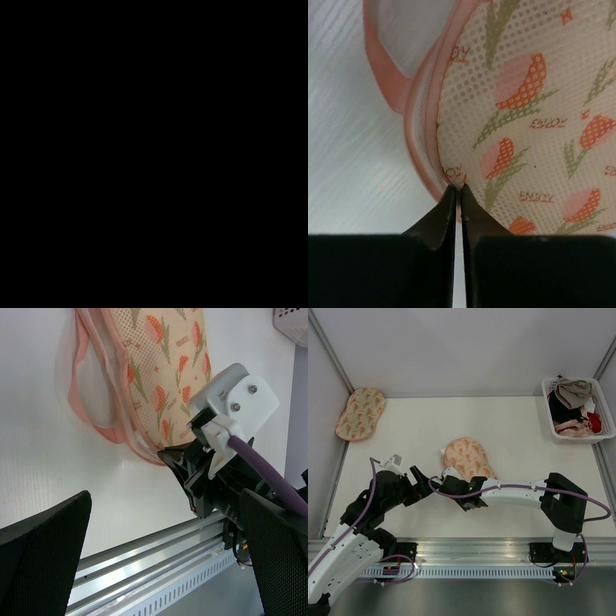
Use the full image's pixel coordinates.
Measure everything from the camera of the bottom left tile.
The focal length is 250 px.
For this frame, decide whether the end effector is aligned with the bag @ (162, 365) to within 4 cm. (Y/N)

Y

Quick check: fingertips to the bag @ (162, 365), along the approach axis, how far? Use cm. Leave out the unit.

19.4

